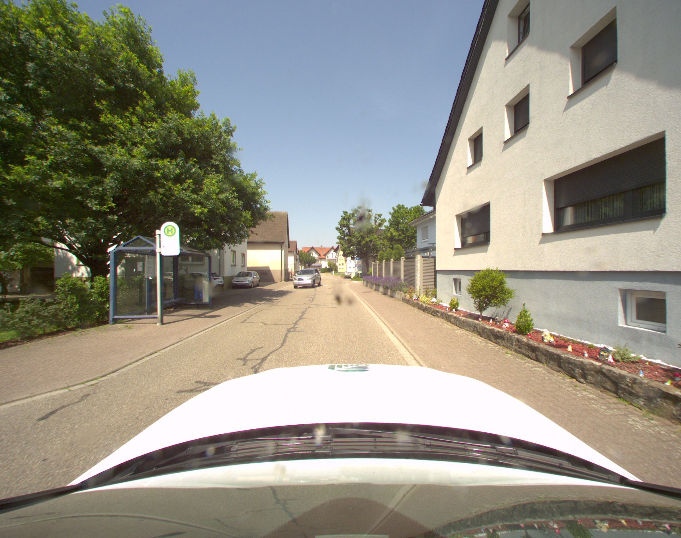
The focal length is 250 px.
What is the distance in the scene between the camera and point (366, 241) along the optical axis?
1376 inches

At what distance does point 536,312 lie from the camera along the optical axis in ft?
19.3

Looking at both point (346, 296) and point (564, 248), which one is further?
point (346, 296)

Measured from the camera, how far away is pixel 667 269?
3.60m

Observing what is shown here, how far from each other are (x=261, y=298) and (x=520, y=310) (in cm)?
1239

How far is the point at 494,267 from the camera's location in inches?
287

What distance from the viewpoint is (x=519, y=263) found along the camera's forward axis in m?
6.35

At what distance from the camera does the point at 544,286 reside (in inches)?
223

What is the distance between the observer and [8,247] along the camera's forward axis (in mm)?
7006

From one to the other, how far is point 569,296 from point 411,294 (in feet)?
21.2

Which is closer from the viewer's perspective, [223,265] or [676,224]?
[676,224]

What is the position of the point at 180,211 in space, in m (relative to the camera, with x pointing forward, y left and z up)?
(9.70, 6.28, 2.11)

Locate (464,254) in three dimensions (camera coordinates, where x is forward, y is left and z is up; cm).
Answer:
(881, -413, 46)

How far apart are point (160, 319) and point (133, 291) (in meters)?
1.83

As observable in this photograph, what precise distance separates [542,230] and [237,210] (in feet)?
42.5

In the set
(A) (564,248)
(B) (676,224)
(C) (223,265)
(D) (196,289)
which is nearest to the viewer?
(B) (676,224)

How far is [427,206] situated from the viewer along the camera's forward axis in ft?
38.6

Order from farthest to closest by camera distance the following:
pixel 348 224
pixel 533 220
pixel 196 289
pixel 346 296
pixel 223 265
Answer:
pixel 348 224, pixel 223 265, pixel 346 296, pixel 196 289, pixel 533 220

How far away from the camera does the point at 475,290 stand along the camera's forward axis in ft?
20.6

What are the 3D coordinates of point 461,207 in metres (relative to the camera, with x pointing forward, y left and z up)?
(9.01, -4.11, 2.09)

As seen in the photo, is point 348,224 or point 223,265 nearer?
point 223,265

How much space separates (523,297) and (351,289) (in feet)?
48.6

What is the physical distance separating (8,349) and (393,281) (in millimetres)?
12199
